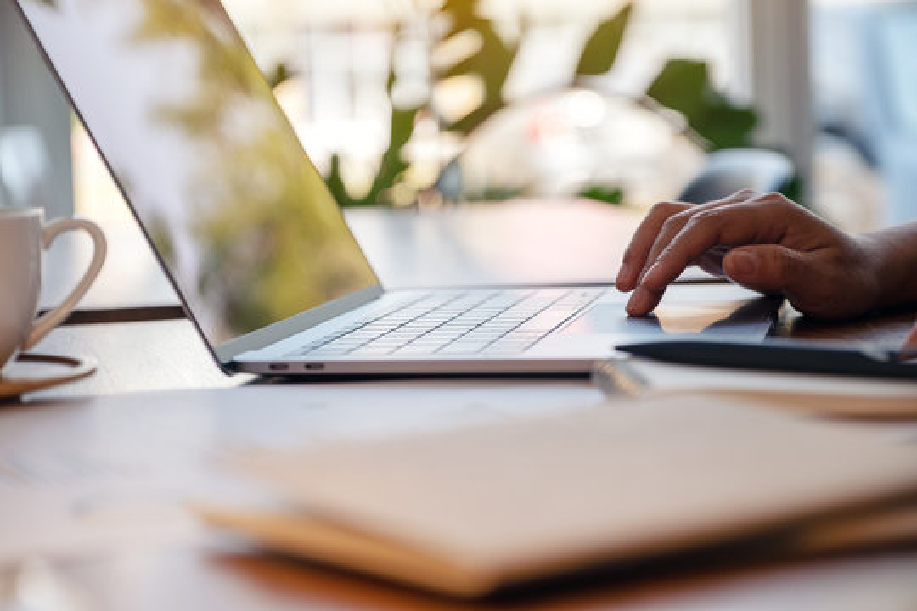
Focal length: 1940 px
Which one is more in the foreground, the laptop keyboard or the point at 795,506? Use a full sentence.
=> For the laptop keyboard versus the point at 795,506, closer to the camera is the point at 795,506.
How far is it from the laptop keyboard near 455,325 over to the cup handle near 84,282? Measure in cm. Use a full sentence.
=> Measured in 3D, the distance from the laptop keyboard near 455,325 to the cup handle near 84,282 is 17.2 centimetres.
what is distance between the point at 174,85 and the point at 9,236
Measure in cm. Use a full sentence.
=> As the crow flies, the point at 174,85 to the point at 9,236 is 14.8 centimetres.
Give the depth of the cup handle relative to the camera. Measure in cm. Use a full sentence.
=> In this image, the depth of the cup handle is roughly 85.2 centimetres.
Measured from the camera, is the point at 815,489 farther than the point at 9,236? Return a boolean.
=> False
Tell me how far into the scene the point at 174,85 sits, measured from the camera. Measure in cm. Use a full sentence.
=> The picture puts the point at 174,85 at a depth of 91.4 centimetres.
